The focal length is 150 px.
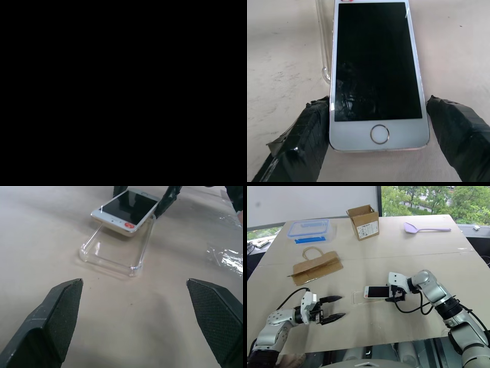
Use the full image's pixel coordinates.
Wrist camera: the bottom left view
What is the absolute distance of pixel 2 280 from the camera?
0.11 m

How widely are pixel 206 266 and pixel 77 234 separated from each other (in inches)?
5.86

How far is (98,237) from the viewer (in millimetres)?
166

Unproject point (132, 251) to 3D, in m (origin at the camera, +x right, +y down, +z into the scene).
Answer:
(0.012, -0.028, 0.160)

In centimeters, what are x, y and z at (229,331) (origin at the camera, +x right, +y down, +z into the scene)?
(4.5, 2.2, 6.1)

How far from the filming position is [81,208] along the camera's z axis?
0.670 feet

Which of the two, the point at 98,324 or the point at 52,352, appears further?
the point at 98,324

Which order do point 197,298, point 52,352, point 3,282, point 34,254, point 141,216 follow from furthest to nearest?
point 141,216
point 34,254
point 3,282
point 197,298
point 52,352

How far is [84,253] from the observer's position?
0.478 feet

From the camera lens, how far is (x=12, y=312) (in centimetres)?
9.6

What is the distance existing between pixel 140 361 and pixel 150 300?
0.155 feet

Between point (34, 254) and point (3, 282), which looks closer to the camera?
point (3, 282)

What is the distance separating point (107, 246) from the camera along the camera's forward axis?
0.520 ft

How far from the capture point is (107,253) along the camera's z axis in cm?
15.2

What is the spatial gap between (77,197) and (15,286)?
17.3 centimetres

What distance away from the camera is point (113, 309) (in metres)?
0.11

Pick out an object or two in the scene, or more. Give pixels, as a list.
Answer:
- phone [127,208]

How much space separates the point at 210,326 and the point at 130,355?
4.9 centimetres
